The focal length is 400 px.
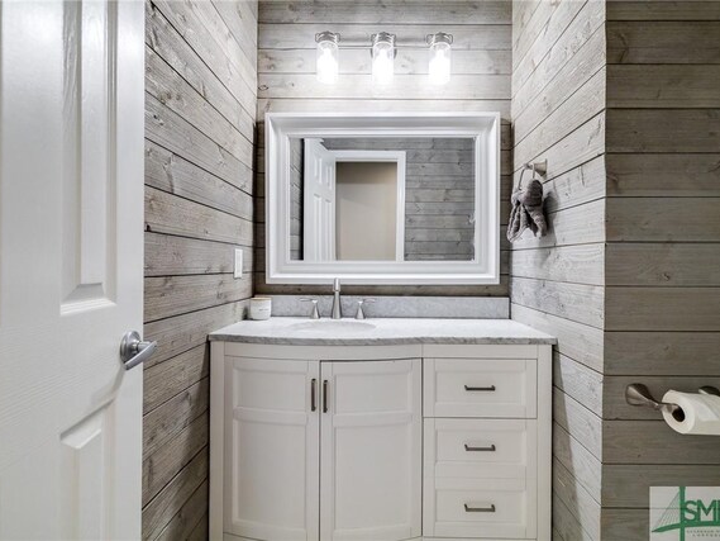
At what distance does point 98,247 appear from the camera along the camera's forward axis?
702 mm

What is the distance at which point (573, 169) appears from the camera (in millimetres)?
1265

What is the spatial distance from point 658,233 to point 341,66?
1.58 metres

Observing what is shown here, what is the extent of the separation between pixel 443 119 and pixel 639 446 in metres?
1.55

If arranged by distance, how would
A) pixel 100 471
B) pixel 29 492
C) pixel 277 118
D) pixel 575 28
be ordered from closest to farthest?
pixel 29 492
pixel 100 471
pixel 575 28
pixel 277 118

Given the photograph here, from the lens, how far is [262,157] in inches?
79.1

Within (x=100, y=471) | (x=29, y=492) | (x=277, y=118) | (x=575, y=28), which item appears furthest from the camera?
(x=277, y=118)

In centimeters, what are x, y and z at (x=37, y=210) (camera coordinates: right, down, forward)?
(-44, -8, 56)

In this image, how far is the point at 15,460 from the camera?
526 millimetres

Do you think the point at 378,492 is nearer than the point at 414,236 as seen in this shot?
Yes

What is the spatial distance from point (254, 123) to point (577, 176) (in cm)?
149

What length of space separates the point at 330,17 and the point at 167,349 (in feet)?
5.67

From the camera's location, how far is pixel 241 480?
1478 mm

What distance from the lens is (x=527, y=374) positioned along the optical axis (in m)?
1.43

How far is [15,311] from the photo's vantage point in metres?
0.52

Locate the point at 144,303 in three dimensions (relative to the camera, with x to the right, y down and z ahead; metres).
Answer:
(-0.56, 0.09, 1.06)

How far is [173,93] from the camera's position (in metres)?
1.19

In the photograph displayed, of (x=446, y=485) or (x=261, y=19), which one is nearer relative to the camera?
(x=446, y=485)

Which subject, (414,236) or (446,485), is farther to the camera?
(414,236)

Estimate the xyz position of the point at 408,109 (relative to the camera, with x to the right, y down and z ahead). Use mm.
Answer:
(241, -796, 1969)

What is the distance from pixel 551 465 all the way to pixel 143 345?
4.60ft

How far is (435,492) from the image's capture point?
145 cm

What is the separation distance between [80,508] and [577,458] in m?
1.31
